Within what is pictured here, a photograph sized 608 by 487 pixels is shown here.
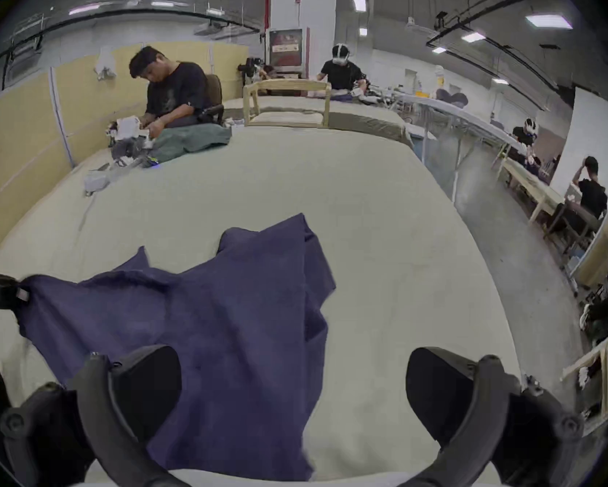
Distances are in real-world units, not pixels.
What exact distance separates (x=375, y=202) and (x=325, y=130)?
21.51 inches

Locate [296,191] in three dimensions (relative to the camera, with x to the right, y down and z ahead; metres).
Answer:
(-0.015, -0.102, 0.402)

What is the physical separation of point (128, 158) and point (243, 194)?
63.7 cm

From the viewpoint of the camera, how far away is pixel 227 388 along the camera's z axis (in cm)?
14.1

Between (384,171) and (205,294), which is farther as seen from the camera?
(384,171)

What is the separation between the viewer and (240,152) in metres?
0.568

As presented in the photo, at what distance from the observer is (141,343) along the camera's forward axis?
15.9 cm

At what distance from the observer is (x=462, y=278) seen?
26.0 cm

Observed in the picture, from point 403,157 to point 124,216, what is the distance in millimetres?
816

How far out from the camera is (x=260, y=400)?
0.441 ft

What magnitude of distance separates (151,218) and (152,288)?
0.638 feet

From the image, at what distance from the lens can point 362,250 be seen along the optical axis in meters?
0.293

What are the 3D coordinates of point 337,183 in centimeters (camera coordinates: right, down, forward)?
(7.3, -13.0, 43.6)

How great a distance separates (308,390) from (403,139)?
170.9cm

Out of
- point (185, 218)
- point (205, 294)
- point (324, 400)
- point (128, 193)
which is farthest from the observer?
point (128, 193)

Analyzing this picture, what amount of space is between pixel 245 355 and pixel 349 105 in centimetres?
226.8

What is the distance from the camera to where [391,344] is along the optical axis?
19.3cm

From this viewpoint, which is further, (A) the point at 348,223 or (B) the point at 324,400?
(A) the point at 348,223

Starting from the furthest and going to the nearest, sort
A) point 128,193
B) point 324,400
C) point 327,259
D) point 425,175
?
point 425,175 > point 128,193 > point 327,259 > point 324,400

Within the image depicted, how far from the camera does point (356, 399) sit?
0.152 m

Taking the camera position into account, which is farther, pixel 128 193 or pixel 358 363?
pixel 128 193

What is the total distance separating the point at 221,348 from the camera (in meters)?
0.167

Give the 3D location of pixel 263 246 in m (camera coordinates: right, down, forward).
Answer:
(-0.050, 0.003, 0.250)
